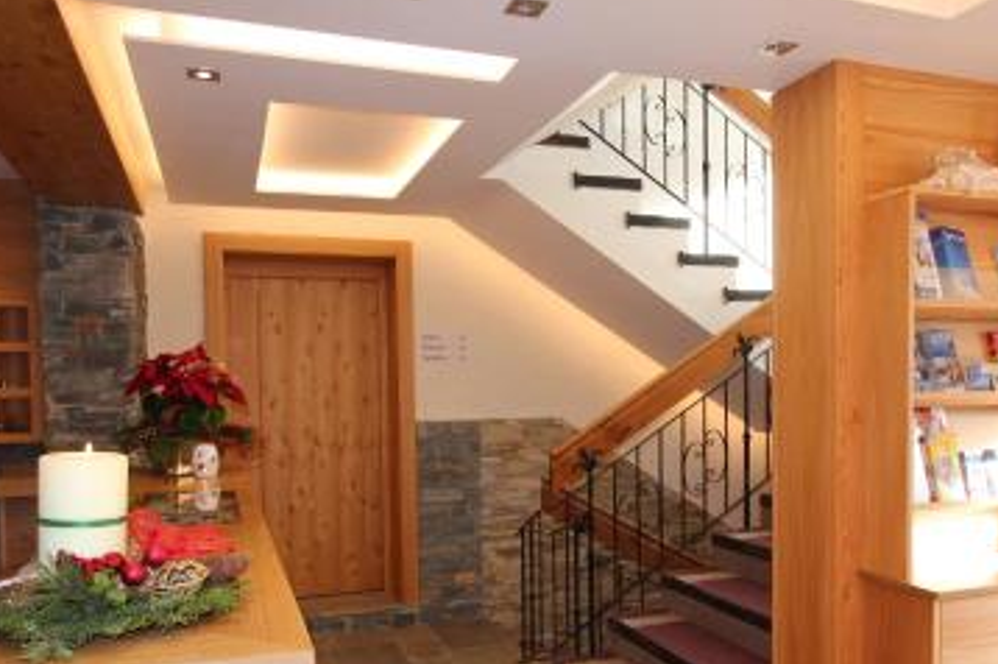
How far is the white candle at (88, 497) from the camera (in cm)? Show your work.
Opposite edges: (86, 444), (85, 558)
Actual size: about 17.3 cm
Size in pixels = sqrt((86 - 85)^2 + (558 - 444)^2) = 114 px
Focal length: about 890 px
Distance from the camera = focal length * actual size / size in pixels = 890 * 17.3 / 114 = 135.1 cm
